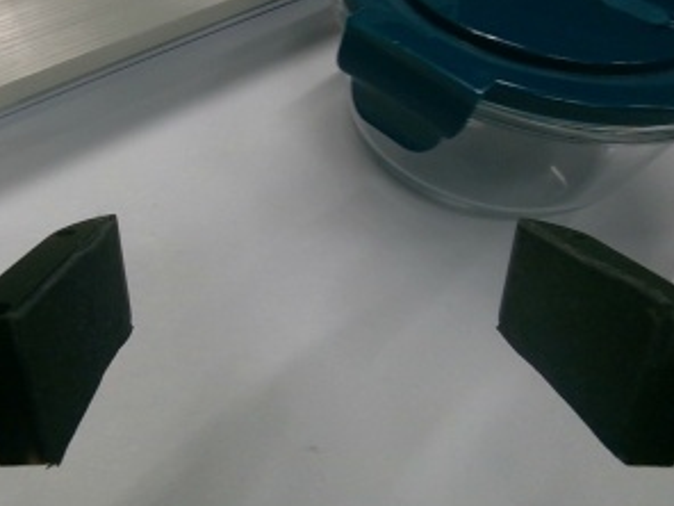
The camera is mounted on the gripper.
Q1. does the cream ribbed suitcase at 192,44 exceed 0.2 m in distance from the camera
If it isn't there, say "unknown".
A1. unknown

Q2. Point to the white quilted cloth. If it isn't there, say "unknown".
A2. unknown

Q3. Estimate how far from the lens pixel 358,39 is.
A3. 0.150 m.

Q4. For pixel 319,235 and pixel 315,112, which is farther from the camera?
A4. Pixel 315,112.

Q5. Any container in view?
A5. Yep.

